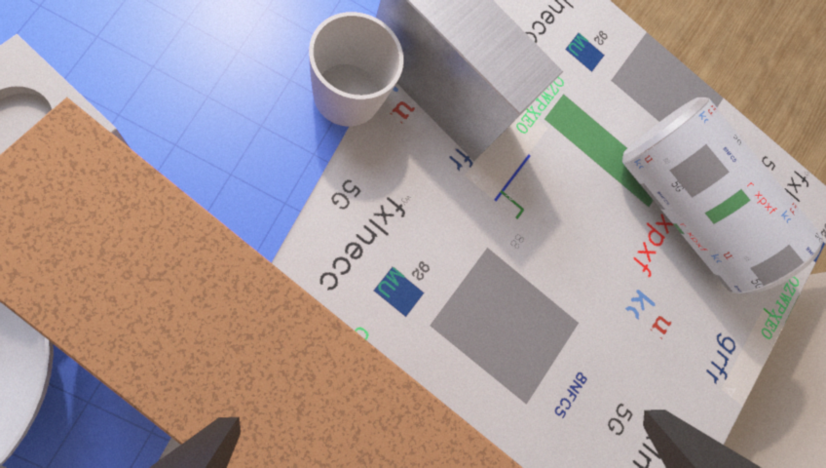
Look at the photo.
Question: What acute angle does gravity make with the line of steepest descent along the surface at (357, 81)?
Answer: 90°

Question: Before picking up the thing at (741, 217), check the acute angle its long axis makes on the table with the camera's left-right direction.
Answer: 50°

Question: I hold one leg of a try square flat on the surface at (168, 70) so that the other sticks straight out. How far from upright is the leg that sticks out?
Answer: 0°

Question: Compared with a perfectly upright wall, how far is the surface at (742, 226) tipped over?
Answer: 48°

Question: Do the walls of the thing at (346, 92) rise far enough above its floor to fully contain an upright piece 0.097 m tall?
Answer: no

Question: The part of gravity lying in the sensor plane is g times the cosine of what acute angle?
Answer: 72°

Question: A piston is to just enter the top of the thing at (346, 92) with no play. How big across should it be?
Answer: 0.050 m

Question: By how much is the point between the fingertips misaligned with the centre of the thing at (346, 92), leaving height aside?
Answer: 0.184 m

